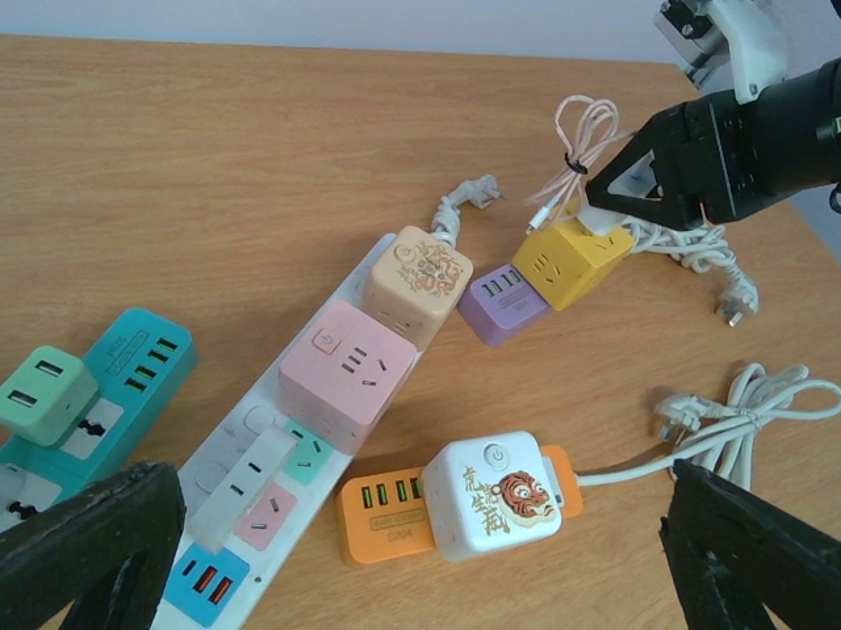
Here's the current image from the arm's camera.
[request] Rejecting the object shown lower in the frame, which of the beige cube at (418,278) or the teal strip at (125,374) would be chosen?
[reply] The beige cube
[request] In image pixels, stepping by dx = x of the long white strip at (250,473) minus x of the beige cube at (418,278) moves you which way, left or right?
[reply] Left
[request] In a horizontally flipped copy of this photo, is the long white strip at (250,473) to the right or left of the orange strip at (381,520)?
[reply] Right
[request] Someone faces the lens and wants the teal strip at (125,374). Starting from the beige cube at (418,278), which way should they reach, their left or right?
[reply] Right
